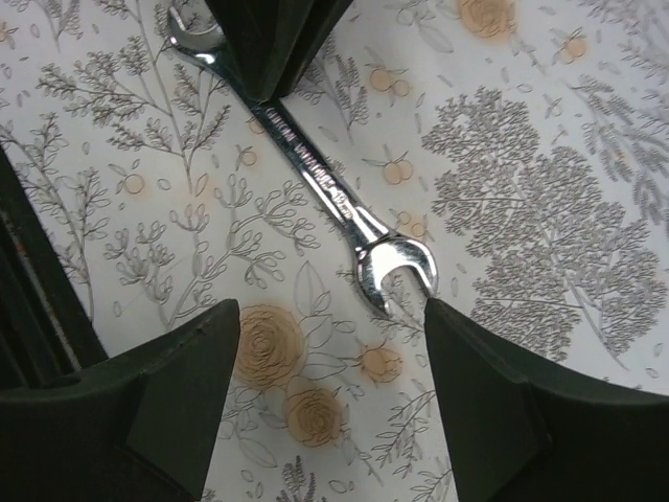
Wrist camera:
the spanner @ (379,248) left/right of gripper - Right.
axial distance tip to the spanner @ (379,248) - 4.8 centimetres.
